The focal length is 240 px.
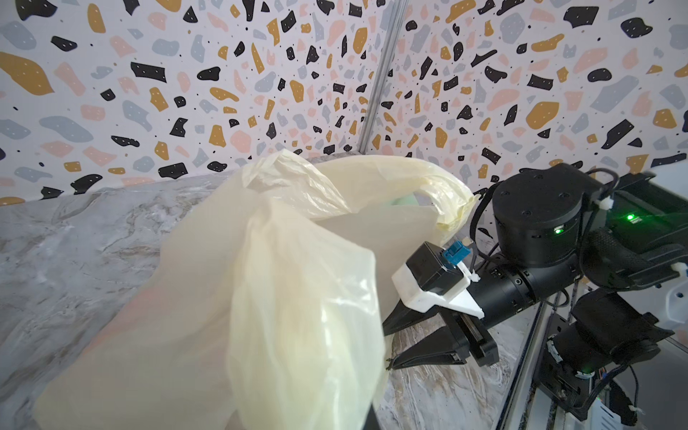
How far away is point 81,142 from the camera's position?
1.431ft

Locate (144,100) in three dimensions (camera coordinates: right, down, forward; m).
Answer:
(-0.377, -0.224, 0.467)

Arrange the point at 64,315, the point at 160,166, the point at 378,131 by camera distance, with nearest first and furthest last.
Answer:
the point at 64,315 → the point at 160,166 → the point at 378,131

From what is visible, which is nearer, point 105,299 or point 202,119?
point 105,299

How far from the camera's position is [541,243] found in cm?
19.0

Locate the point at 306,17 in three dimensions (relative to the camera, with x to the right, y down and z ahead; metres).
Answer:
(-0.083, -0.471, 0.589)

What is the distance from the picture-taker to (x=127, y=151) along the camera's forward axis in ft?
1.600

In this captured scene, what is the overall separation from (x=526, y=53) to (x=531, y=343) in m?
0.636

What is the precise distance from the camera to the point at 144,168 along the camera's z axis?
525 millimetres

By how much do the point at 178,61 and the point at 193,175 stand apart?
23.4 centimetres

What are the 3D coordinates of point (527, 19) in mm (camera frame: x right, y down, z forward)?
(455, -465, 588)

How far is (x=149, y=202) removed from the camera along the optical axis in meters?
0.472

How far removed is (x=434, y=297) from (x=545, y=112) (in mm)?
686

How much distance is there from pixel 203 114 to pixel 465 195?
577 mm

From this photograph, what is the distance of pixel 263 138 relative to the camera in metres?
0.683

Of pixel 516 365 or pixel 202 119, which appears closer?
pixel 516 365

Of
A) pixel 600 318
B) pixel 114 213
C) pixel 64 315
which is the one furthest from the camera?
pixel 114 213

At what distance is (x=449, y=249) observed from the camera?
0.195 metres

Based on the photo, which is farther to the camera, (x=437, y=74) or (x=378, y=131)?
(x=378, y=131)

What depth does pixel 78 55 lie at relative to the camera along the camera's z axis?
0.383 meters

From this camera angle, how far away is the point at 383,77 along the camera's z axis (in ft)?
2.759

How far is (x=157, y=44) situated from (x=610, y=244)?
68.0 centimetres

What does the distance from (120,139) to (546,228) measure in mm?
672
